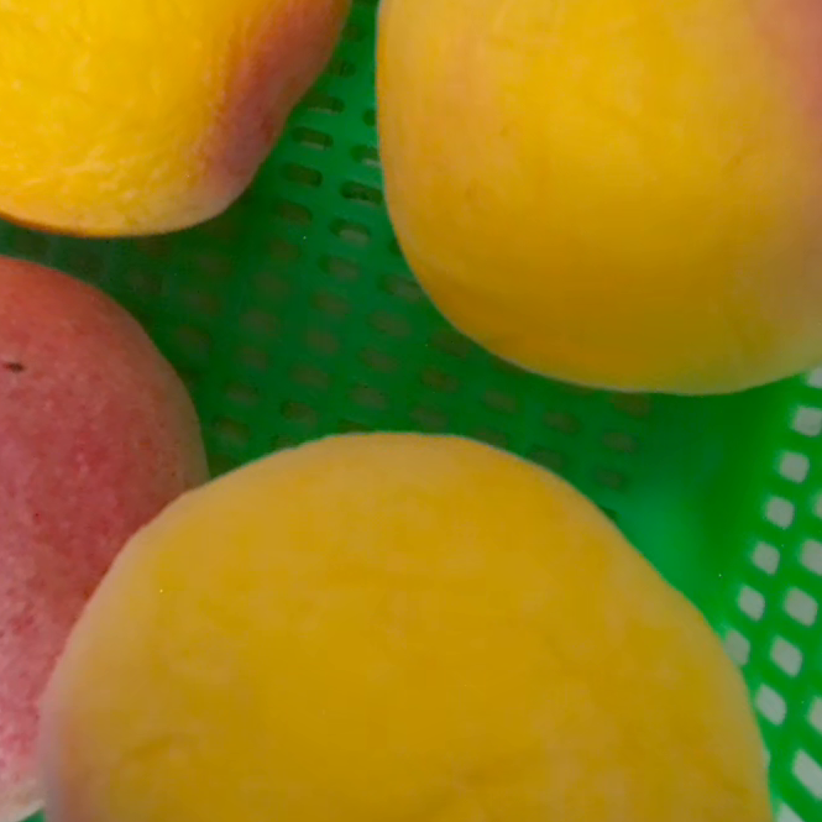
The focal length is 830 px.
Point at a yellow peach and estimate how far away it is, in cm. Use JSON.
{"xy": [404, 771], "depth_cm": 6.7}
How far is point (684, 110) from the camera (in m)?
0.086
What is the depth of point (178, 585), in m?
0.075
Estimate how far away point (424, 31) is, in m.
0.096
